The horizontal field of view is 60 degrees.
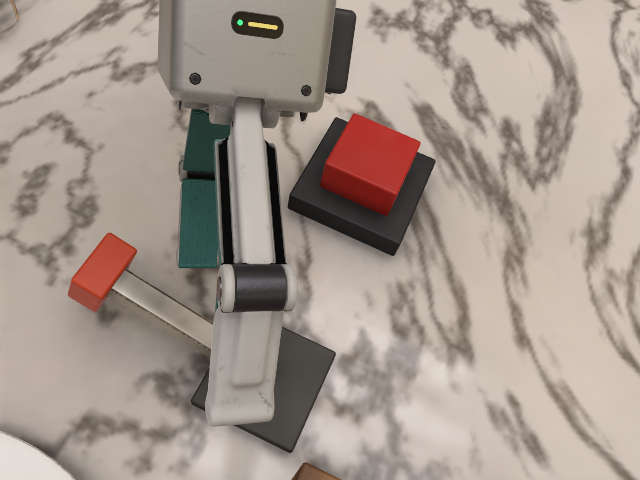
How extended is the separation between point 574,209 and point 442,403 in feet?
0.699

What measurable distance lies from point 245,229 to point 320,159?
0.245 metres

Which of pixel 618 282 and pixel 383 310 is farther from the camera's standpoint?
pixel 618 282

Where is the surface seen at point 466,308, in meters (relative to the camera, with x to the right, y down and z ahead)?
(0.107, 0.050, 0.410)

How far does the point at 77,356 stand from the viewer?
1.162ft

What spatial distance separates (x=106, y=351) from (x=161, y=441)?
6.8 cm

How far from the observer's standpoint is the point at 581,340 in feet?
1.343

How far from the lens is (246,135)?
21.1 centimetres

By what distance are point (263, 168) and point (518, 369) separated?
0.270 m

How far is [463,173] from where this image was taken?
0.473 metres

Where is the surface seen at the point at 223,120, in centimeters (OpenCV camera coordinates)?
(-3.7, -4.6, 21.7)

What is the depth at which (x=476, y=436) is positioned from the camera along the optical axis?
364 mm

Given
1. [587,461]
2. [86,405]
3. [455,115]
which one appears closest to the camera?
[86,405]

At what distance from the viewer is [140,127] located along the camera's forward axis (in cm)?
45.1

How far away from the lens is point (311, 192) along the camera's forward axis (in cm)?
41.7

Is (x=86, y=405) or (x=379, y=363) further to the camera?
(x=379, y=363)

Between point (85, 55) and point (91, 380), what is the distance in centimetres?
28.6

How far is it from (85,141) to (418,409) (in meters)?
0.319

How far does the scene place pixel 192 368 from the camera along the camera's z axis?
36.0 cm

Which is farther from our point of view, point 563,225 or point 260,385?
point 563,225

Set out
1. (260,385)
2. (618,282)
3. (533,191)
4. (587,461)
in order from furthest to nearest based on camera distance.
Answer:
(533,191) → (618,282) → (587,461) → (260,385)

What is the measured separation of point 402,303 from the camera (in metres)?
0.404

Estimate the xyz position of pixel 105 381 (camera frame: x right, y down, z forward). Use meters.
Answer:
(-0.134, 0.088, 0.349)
